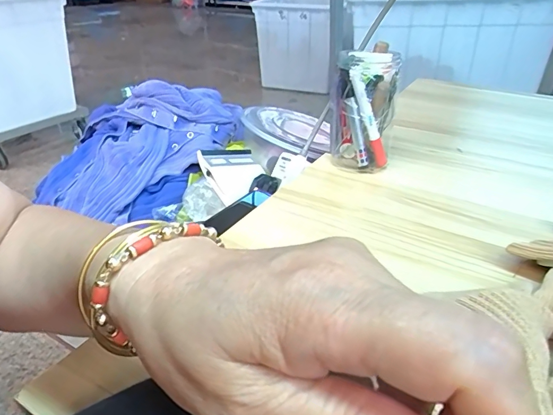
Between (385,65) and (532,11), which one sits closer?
(385,65)

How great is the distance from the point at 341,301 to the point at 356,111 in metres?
0.47

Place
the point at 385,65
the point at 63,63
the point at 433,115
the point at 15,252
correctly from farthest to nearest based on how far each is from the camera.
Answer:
the point at 63,63, the point at 433,115, the point at 385,65, the point at 15,252

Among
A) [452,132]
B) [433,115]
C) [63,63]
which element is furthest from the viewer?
[63,63]

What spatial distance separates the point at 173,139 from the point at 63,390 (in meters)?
0.48

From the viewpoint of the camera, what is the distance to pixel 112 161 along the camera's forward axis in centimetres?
67.2

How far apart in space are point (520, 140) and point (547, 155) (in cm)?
6.1

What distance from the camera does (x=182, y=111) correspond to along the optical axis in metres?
0.72

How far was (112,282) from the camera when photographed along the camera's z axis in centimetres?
15.8

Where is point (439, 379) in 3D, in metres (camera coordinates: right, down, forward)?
(0.034, 0.036, 0.087)

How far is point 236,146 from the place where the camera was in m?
0.75

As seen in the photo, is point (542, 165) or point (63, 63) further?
point (63, 63)

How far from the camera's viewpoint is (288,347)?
0.343 ft

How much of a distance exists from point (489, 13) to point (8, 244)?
190.1cm

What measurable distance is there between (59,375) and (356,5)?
2.07 m

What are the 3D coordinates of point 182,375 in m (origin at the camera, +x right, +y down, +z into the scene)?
(-0.027, 0.048, 0.120)

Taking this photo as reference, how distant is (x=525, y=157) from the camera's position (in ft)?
2.02

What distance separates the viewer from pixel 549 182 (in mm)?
533

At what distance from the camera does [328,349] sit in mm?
99

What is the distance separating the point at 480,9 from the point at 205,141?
149.0cm

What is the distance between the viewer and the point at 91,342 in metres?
0.32

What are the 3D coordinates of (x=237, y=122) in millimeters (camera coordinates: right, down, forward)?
(-72, -156, 764)

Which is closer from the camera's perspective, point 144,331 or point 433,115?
point 144,331
